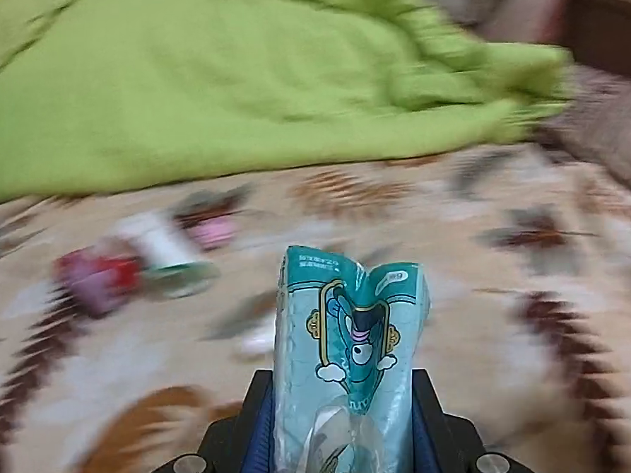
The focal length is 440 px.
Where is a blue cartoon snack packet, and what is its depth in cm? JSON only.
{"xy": [350, 324], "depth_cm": 11.6}
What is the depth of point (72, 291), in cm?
28.1
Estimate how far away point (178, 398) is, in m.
0.238
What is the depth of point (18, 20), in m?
0.422
